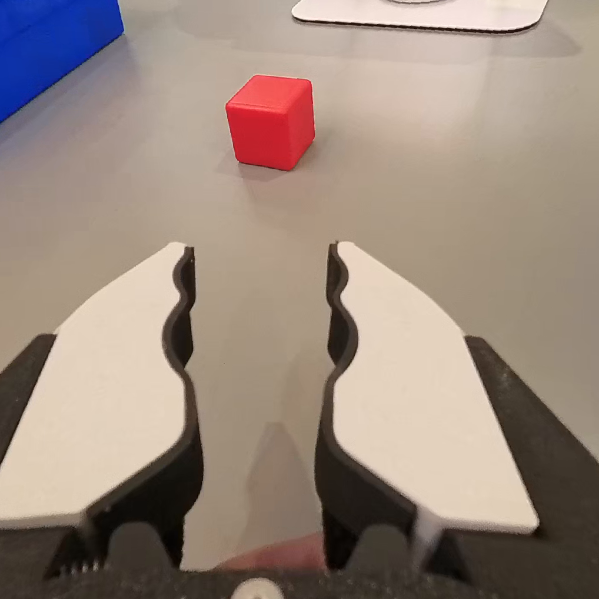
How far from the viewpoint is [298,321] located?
0.223 m

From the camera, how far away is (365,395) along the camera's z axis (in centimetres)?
8.1

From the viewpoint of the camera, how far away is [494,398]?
0.271 ft

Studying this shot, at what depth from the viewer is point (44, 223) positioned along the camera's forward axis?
0.286 m

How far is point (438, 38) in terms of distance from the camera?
403 millimetres

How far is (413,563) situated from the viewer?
0.069 meters

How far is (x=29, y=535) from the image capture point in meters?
0.059

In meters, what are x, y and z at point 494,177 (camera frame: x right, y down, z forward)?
(0.109, -0.071, 0.279)

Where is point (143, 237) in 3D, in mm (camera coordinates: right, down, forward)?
(-93, -37, 270)

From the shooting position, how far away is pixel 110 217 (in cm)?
28.5

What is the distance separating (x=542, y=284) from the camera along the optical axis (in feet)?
0.742

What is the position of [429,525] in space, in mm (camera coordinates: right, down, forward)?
(16, 29, 65)

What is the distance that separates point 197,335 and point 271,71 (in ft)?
0.900
